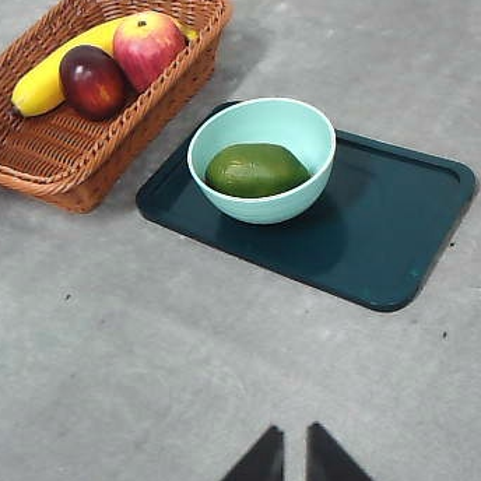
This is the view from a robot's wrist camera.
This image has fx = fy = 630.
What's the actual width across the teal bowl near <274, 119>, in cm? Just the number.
11.7
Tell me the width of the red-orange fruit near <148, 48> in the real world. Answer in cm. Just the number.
7.1
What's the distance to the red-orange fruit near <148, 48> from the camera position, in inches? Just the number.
23.2
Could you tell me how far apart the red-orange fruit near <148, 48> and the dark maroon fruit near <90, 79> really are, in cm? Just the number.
6.1
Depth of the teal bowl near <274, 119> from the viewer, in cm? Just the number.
53.7
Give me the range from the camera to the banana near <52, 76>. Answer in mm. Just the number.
609
